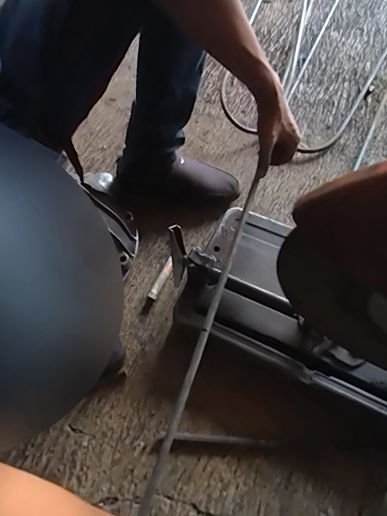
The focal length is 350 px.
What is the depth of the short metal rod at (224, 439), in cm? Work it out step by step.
Opposite edges: (173, 436), (275, 444)
True size: about 16.2 cm
Size in the image = sqrt((275 - 173)^2 + (444 - 436)^2) = 102 px
Distance = focal length * true size / size in the image = 350 * 16.2 / 102 = 55.6 cm
